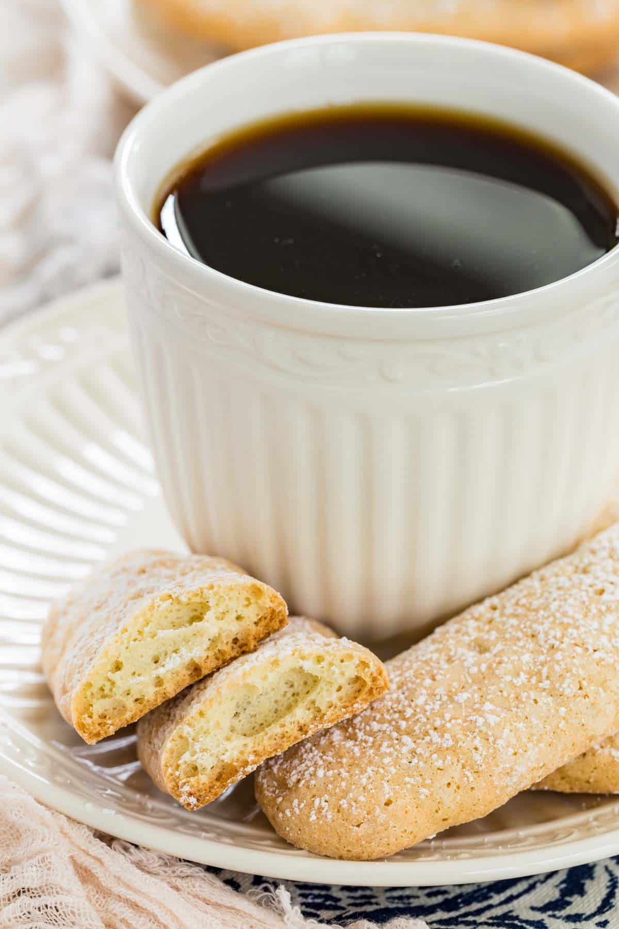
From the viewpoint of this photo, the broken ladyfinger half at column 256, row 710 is 26.5 centimeters away.
